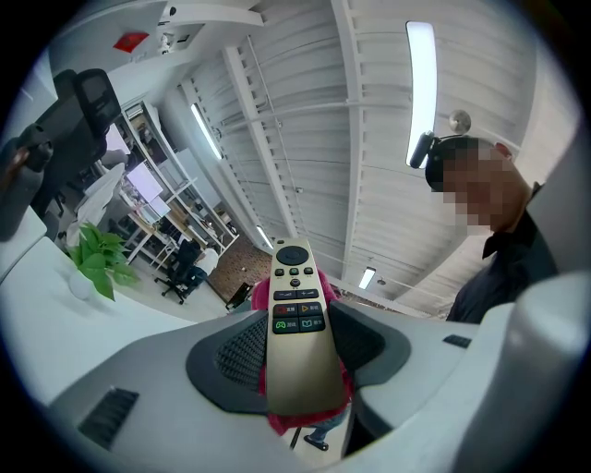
<question>How far into the scene is the remote @ (x=297, y=324), counting from the camera?
A: 0.40 meters
B: 0.05 meters
C: 0.19 meters
D: 0.09 meters</question>
<answer>D: 0.09 meters</answer>
<question>Need the closer of the point at (x=327, y=169) and the point at (x=267, y=237) to the camera.
A: the point at (x=267, y=237)
B: the point at (x=327, y=169)</question>
<answer>B: the point at (x=327, y=169)</answer>
<question>Depth to the point at (x=299, y=247), please.
A: 0.15 meters
B: 0.29 meters</question>
<answer>A: 0.15 meters</answer>
<question>nearer the camera? the point at (x=404, y=267) or the point at (x=252, y=246)
A: the point at (x=252, y=246)
B: the point at (x=404, y=267)</question>
<answer>B: the point at (x=404, y=267)</answer>
<question>The remote @ (x=297, y=324) and the point at (x=298, y=180): distance?
A: 2.58 meters
B: 9.04 meters
C: 1.38 meters
D: 4.83 meters</question>
<answer>A: 2.58 meters</answer>
<question>Depth of the point at (x=245, y=149) from the viewer?
A: 1.13 meters
B: 2.48 meters
C: 1.67 meters</question>
<answer>B: 2.48 meters</answer>
<question>Give an estimate of the distance between the point at (x=252, y=246) and the point at (x=299, y=247).
A: 5.71 meters
B: 8.33 meters</question>
<answer>A: 5.71 meters</answer>
<question>Estimate the distance from the camera to the point at (x=298, y=180).
A: 2.46 meters
B: 3.73 meters</question>
<answer>A: 2.46 meters</answer>
